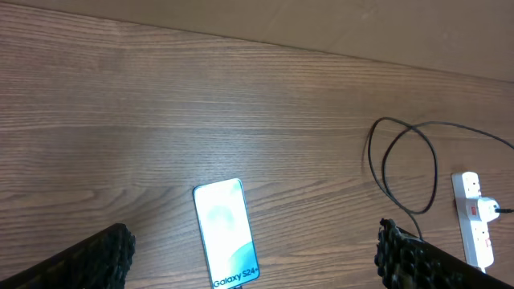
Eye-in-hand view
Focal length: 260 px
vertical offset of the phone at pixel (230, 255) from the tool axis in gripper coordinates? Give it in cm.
Down: 25.2 cm.

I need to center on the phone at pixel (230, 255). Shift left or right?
Left.

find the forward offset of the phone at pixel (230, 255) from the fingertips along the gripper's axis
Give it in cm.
20.9 cm.

